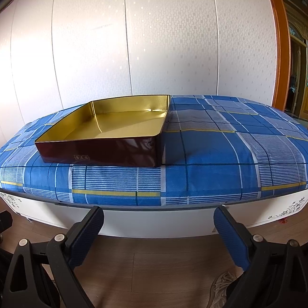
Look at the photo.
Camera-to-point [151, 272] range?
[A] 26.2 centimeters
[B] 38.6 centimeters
[B]
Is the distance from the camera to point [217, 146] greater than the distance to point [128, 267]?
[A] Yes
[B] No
[B]
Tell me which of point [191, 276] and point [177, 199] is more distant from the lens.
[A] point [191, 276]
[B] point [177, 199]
[A]
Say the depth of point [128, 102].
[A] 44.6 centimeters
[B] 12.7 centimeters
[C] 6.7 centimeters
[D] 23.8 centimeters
[A]
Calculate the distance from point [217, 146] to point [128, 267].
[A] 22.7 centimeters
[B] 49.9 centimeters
[B]
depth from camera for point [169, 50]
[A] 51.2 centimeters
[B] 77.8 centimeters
[A]
